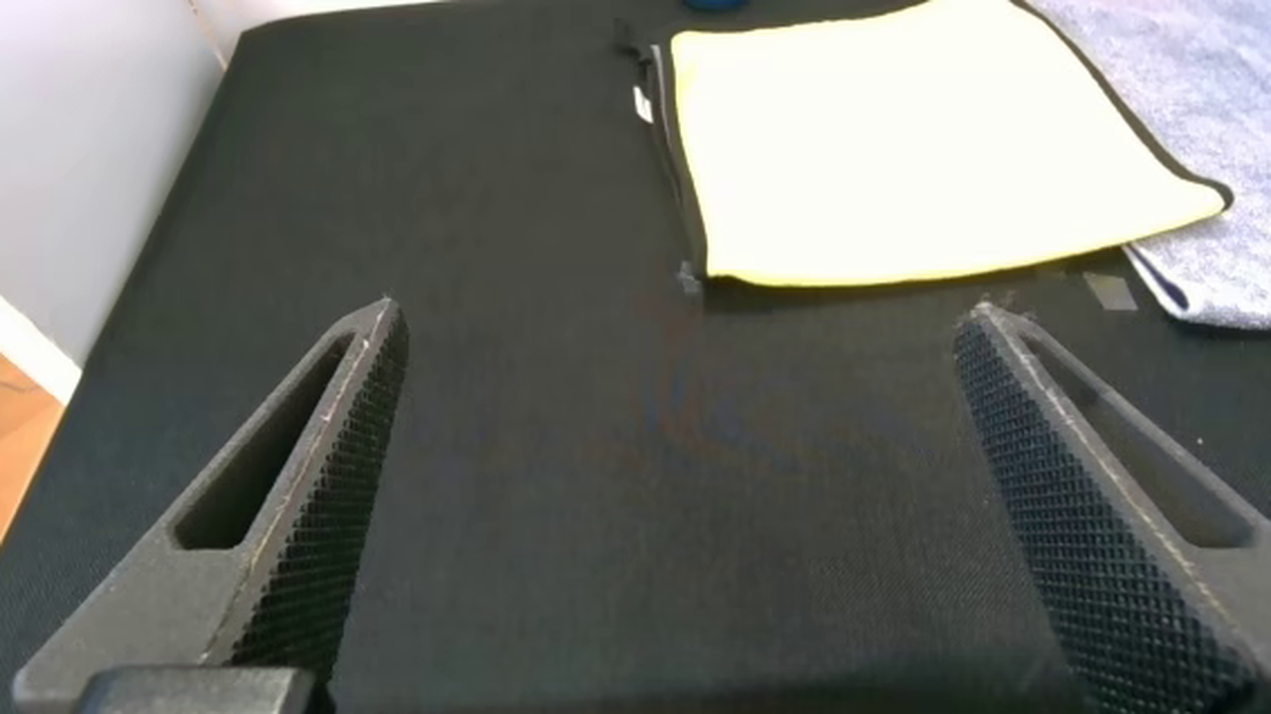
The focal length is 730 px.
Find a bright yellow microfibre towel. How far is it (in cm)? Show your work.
Pixel: (915, 149)
Edge pixels: (690, 171), (1122, 115)
Apparent size = sqrt((1122 - 690)^2 + (171 - 115)^2) = 436 px
Actual size ≈ 28.1 cm
Distance from the camera = focal length * actual size / apparent size = 730 * 28.1 / 436 = 47.0 cm
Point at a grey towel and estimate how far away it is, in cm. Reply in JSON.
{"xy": [1224, 68], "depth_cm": 50.8}
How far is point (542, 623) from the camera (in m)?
0.31
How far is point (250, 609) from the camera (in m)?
0.07
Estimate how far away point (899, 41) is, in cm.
54.2
